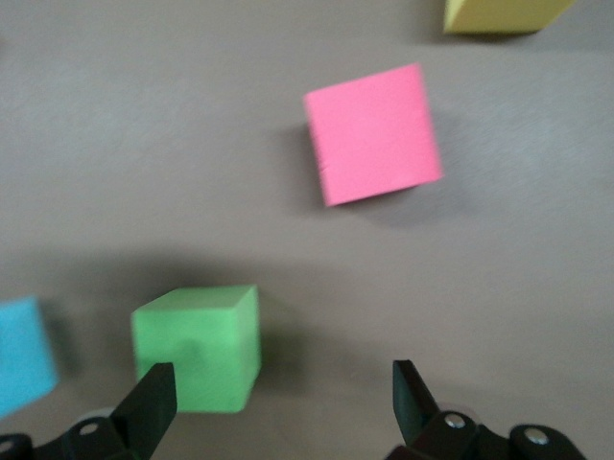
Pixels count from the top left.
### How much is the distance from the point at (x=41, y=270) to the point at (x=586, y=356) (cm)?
Somewhere around 39.0 centimetres.

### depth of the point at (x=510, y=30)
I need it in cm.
Close to 22.7 centimetres.

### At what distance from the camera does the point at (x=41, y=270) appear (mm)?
Depth: 281 millimetres.

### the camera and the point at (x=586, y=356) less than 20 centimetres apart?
No

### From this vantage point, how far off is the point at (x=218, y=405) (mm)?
Looks like 200 millimetres.

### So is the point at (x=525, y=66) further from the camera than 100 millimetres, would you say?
Yes

